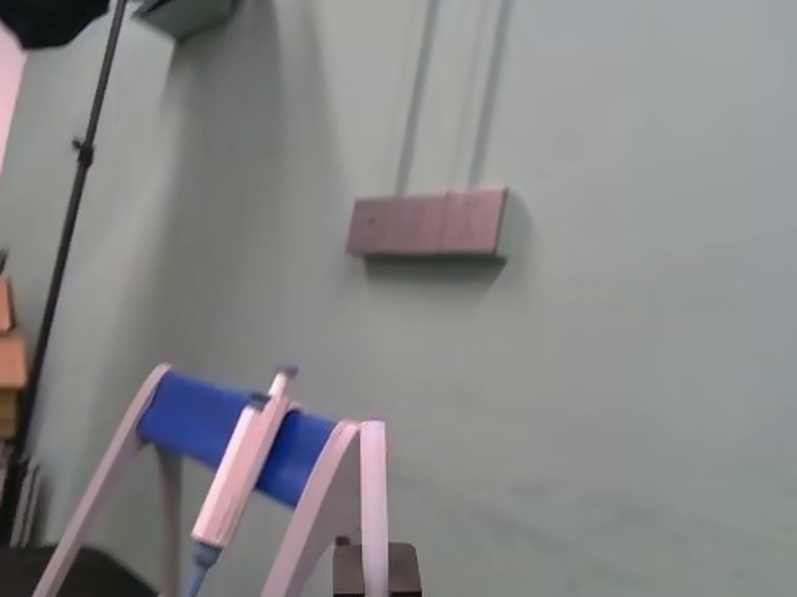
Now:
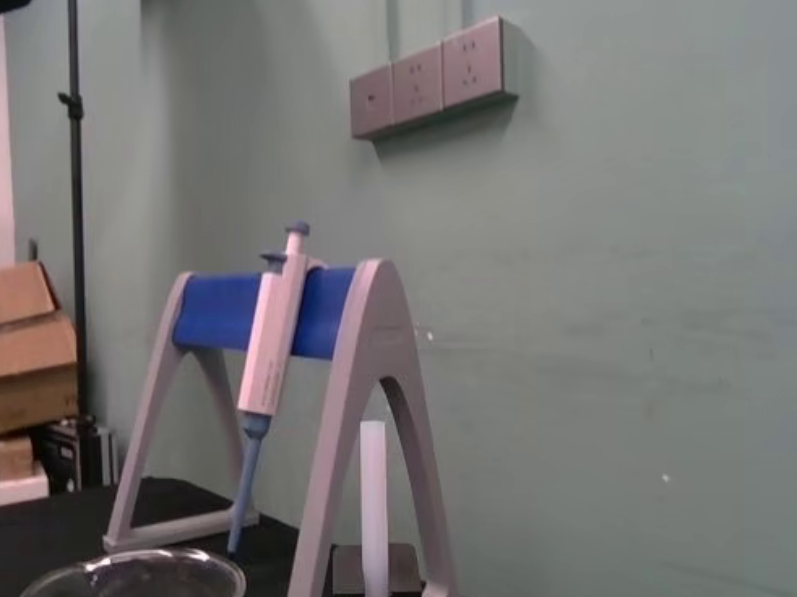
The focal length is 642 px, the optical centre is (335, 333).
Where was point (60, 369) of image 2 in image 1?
[1, 391]
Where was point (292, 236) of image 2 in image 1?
[280, 376]
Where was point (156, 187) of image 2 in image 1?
[144, 238]
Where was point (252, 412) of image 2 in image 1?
[206, 543]
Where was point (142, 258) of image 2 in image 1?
[112, 301]
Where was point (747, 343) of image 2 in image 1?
[673, 545]
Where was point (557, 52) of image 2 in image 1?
[550, 232]
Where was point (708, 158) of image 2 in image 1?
[666, 366]
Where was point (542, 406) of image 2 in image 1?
[475, 555]
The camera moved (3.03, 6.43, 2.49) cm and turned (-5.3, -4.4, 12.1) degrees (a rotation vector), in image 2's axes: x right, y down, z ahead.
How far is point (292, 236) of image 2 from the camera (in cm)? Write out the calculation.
In image 1: (280, 376)
Lens distortion: small
Without the rotation = (280, 376) rotated by (5.3, 4.4, -12.1) degrees = (333, 322)
Shift in y = 322 − 236 = 86 px
Pixels from centre = 322 − 333 = -11 px
Depth = (focal length × move down − pixels from centre × move ahead) / shift = (642 × 6.43 − (-11) × 2.49) / 86 = (4128.06 − (-27.39)) / 86 = 4155.45 / 86 = 48.3 cm
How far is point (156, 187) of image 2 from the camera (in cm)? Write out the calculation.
In image 1: (144, 238)
Lens distortion: small
Without the rotation = (144, 238) rotated by (5.3, 4.4, -12.1) degrees = (172, 216)
Shift in y = 216 − 187 = 29 px
Pixels from centre = 216 − 333 = -117 px
Depth = (focal length × move down − pixels from centre × move ahead) / shift = (642 × 6.43 − (-117) × 2.49) / 29 = (4128.06 − (-291.33)) / 29 = 4419.39 / 29 = 152.4 cm
